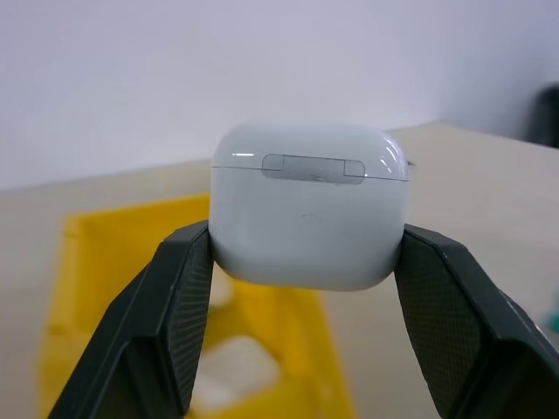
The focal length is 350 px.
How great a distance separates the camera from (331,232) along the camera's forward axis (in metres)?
0.09

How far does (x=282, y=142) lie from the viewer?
8.8 centimetres

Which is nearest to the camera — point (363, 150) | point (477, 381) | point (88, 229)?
point (477, 381)

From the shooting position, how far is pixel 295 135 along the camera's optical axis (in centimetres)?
8.8

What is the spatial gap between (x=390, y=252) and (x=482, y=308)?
3.0 centimetres

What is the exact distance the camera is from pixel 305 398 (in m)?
0.15

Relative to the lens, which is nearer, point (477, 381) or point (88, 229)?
point (477, 381)

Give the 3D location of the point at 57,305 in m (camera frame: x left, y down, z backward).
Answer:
(0.099, 0.042, -0.152)

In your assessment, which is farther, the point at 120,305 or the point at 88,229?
the point at 88,229

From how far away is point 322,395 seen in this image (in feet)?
0.48

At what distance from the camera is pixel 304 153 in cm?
8.7

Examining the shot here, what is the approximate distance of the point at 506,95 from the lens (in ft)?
2.90

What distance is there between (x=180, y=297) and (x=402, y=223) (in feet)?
0.19

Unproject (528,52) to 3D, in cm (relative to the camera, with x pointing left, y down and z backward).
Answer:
(-62.6, -39.7, -84.8)

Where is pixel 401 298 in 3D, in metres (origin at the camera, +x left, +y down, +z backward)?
(-0.033, 0.023, -0.092)

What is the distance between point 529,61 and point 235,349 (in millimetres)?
1044

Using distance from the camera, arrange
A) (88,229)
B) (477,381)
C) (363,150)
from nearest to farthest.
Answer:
1. (477,381)
2. (363,150)
3. (88,229)

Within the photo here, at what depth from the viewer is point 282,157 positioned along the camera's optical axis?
0.289ft

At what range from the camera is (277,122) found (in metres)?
0.09

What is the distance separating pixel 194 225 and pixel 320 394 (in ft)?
0.33

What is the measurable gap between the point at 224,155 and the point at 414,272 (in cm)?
5.7

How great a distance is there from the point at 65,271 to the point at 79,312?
34 mm

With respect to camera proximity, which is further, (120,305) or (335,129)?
(335,129)
